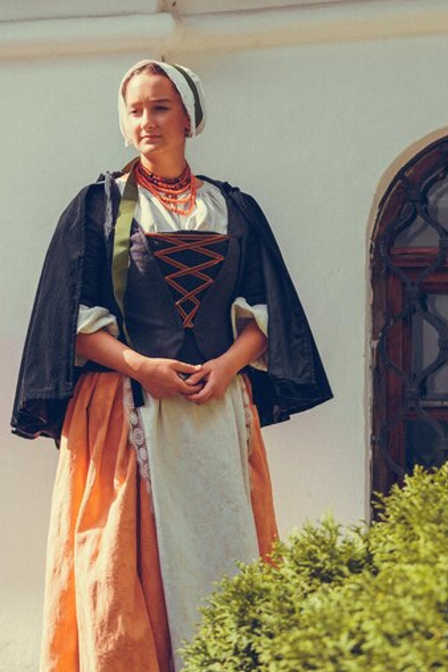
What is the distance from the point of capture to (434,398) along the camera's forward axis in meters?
4.50

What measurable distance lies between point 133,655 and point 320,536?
1133 mm

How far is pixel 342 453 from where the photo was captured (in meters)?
4.42

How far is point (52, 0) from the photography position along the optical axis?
4.58 meters

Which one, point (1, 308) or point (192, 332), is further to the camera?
point (1, 308)

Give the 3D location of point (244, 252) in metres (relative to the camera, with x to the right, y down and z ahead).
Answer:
(0.06, -0.23, 3.77)

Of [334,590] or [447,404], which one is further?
[447,404]

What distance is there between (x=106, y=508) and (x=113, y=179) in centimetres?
90

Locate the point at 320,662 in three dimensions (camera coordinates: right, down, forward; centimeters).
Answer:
(15, 50, 211)

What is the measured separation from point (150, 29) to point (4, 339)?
114 cm

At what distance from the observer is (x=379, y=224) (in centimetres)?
452

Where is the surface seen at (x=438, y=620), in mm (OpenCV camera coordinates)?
(313, 417, 2024)

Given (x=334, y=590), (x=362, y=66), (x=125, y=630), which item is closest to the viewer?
(x=334, y=590)

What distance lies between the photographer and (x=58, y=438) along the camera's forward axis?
380cm

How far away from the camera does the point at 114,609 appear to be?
11.5 ft

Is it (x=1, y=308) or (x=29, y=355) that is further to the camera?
(x=1, y=308)

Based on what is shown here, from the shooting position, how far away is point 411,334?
4521 mm

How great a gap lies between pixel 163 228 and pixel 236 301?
0.92ft

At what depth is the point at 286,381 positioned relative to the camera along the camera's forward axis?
12.2 ft

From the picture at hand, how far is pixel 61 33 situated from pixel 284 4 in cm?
73

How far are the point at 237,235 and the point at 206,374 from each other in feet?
1.36

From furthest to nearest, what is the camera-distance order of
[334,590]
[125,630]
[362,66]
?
[362,66]
[125,630]
[334,590]

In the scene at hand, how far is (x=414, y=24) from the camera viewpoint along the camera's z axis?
432cm
